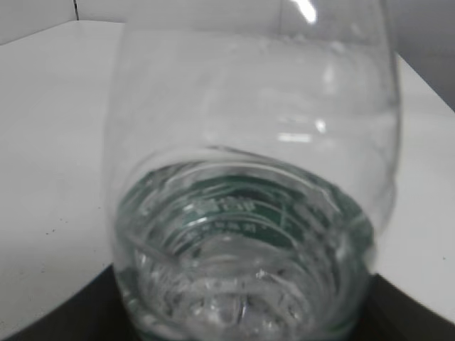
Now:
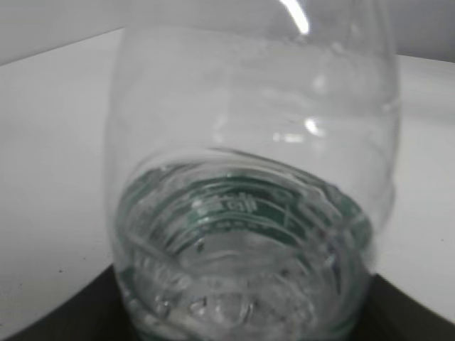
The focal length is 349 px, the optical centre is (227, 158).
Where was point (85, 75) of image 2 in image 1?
[2, 83]
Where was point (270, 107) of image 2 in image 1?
[203, 99]
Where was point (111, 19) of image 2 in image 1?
[29, 21]
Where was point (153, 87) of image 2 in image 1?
[79, 89]
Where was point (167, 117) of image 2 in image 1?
[95, 119]
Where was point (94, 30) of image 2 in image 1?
[11, 34]
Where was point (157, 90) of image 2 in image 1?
[83, 92]
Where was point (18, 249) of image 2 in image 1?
out of view
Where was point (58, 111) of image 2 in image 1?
out of view
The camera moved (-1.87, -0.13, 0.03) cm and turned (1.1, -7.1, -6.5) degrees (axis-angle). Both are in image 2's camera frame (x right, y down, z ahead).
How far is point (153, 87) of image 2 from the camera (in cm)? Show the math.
Same point in image 1: (79, 89)
Lens distortion: small
Corrected for the turn = (79, 89) rotated by (-1.1, 7.1, 6.5) degrees = (136, 85)
Shift in x = 136 - 153 = -17 px
Pixels from centre = 136 - 227 = -91 px
Depth = (focal length × move right - pixels from centre × move ahead) / shift = (349 × (-1.87) - (-91) × 0.03) / (-17) = (-652.63 - (-2.73)) / (-17) = -649.9 / (-17) = 38.2 cm
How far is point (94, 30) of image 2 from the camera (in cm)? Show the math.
Same point in image 1: (11, 34)
Lens distortion: small
Corrected for the turn = (11, 34) rotated by (-1.1, 7.1, 6.5) degrees = (82, 29)
Shift in x = 82 - 94 = -12 px
Pixels from centre = 82 - 227 = -145 px
Depth = (focal length × move right - pixels from centre × move ahead) / shift = (349 × (-1.87) - (-145) × 0.03) / (-12) = (-652.63 - (-4.35)) / (-12) = -648.28 / (-12) = 54.0 cm
